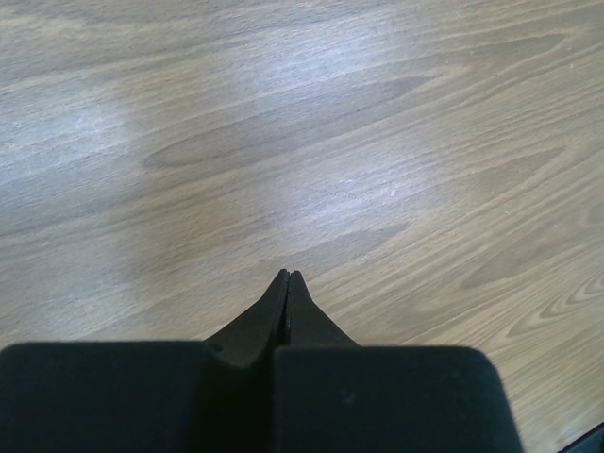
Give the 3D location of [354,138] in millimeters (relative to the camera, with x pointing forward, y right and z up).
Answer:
(199, 27, 50)

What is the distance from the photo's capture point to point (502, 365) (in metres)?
0.305

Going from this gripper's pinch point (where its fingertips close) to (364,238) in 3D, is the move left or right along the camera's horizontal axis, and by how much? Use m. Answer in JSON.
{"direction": "right", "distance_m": 0.042}

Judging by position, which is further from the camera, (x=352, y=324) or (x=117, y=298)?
(x=352, y=324)

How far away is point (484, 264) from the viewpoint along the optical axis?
0.262 meters

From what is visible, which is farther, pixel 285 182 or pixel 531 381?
pixel 531 381

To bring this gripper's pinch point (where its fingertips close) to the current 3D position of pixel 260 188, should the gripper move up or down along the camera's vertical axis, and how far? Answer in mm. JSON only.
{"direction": "up", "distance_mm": 41}

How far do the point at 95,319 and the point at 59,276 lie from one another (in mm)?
27

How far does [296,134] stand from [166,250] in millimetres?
87

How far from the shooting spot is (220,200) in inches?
7.26

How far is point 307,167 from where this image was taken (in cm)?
19.5

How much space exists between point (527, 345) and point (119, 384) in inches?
13.94

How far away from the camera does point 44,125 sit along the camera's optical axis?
0.151m

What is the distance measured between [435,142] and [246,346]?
18.5cm

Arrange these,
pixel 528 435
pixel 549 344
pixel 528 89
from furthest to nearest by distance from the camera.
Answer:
pixel 528 435, pixel 549 344, pixel 528 89

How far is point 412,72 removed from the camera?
200 mm

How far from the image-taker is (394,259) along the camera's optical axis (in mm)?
233

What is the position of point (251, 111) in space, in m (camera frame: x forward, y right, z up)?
(0.177, -0.025, 0.057)

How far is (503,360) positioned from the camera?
303 mm

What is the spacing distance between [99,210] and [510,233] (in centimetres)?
25.9

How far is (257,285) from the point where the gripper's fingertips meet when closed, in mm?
60

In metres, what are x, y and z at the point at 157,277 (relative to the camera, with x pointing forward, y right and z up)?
(0.185, -0.074, -0.023)

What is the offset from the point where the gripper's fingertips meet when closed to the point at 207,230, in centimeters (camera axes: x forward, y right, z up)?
(3.7, -4.3, 1.9)

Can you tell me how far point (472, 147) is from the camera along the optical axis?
0.229 m

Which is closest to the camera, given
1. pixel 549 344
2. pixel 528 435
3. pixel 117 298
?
pixel 117 298

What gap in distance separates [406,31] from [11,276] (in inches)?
8.82

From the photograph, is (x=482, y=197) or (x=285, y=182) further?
(x=482, y=197)
